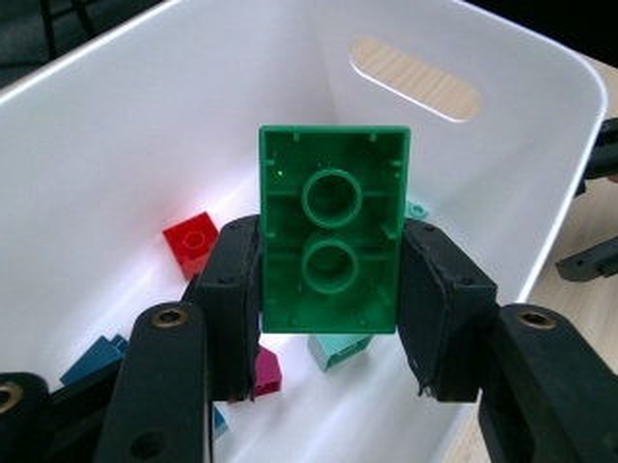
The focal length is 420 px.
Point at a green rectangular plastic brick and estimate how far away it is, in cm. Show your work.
Location: (331, 242)
Edges: (335, 126), (335, 332)
Apparent size = 332 − 126 = 206 px
True size ≈ 5.0 cm
Depth = focal length × true size / apparent size = 420 × 5.0 / 206 = 10.2 cm
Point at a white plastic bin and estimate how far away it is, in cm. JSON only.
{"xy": [551, 66], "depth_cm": 19.1}
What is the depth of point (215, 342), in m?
0.076
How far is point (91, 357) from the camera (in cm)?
22.7
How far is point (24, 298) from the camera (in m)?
0.199
